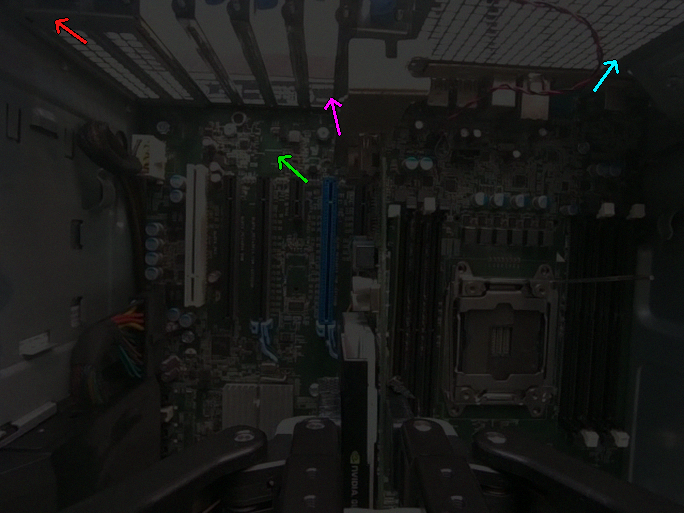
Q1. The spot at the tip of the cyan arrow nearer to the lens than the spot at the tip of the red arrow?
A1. No

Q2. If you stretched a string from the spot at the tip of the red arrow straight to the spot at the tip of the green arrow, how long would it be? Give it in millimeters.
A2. Approx. 130 mm

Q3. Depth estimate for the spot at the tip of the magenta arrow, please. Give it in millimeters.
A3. Approx. 247 mm

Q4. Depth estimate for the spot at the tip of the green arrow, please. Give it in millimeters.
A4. Approx. 266 mm

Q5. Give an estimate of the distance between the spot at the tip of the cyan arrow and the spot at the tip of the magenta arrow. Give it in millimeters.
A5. Approx. 155 mm

